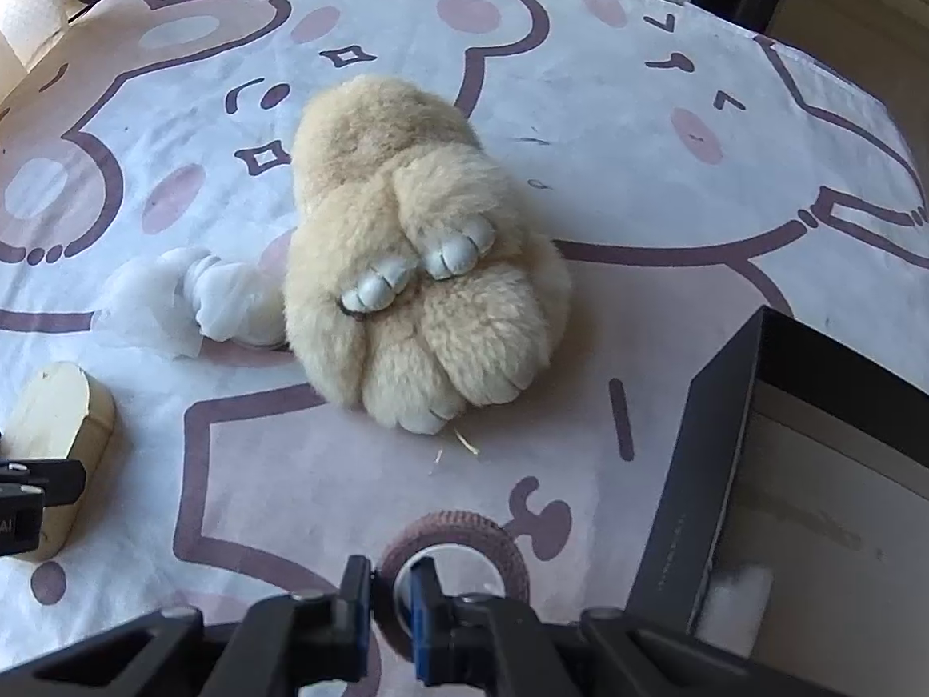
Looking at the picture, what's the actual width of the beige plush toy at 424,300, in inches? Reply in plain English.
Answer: Side to side, the width of the beige plush toy at 424,300 is about 3.9 in.
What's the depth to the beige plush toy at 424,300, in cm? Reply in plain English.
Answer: The depth of the beige plush toy at 424,300 is 20.9 cm.
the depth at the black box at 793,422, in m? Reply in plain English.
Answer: The black box at 793,422 is at a depth of 0.224 m.
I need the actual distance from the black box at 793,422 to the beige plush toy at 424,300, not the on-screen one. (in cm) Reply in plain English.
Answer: The black box at 793,422 and the beige plush toy at 424,300 are 17.4 cm apart.
